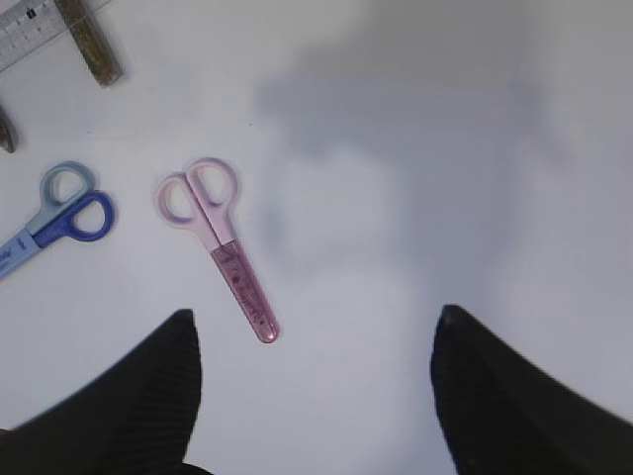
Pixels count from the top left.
**Question:** Advance the TCP 300 millimetres along its approach direction: would it remain short of the pink scissors at pixel <223, 259>? Answer yes or no.
**Answer:** No.

**Question:** Does the pink scissors at pixel <223, 259> lie on the left-hand or right-hand side of the gripper?
**Answer:** left

